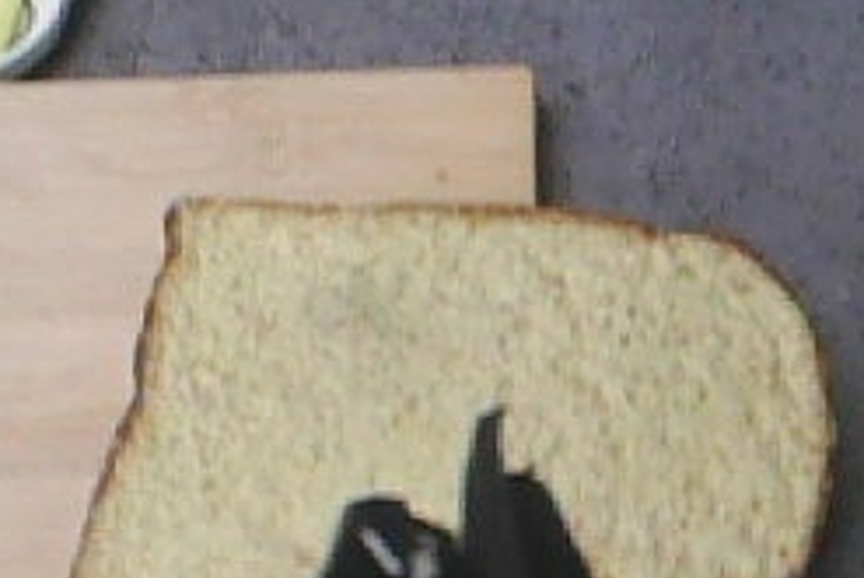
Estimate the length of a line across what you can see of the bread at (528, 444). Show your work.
Physical span ≈ 14.0 cm
Edge pixels: (113, 444), (830, 444)
Span in pixels = 830 − 113 = 717 px
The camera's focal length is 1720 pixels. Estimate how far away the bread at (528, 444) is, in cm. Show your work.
Distance from the camera = focal length × physical span / span in pixels = 1720 × 14.0 / 717 = 33.6 cm
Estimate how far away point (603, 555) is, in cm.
31.3
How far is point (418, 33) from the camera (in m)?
0.48
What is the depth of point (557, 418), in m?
0.34
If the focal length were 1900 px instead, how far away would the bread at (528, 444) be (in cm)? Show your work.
Distance from the camera = focal length × physical span / span in pixels = 1900 × 14.0 / 717 = 37.1 cm
